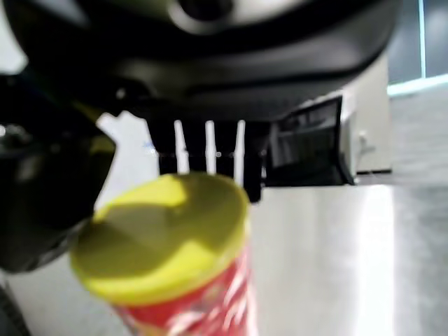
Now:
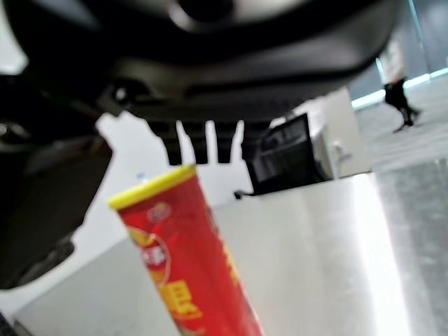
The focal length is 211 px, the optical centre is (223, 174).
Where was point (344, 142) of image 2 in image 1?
[370, 133]
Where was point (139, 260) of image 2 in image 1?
hidden
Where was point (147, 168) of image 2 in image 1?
hidden
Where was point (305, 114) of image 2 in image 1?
[340, 96]
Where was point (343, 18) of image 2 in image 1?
on the gripper
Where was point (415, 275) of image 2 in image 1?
out of view
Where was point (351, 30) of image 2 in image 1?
on the gripper
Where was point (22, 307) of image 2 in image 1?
hidden
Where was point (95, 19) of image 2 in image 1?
on the gripper
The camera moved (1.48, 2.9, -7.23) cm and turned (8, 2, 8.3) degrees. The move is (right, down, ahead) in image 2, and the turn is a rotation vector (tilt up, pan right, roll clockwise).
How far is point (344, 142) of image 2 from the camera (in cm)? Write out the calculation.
Same point in image 1: (370, 133)
Lens distortion: small
With the camera's turn undone = (370, 133) rotated by (-8, -2, -8.3) degrees = (351, 144)
Parallax in x = 351 - 344 = 7 px, too small to triangulate
Depth by eye ≈ 175.5 cm
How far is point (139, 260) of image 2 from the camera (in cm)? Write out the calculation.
Same point in image 1: hidden, so can't triangulate
Depth by eye ≈ 58.3 cm
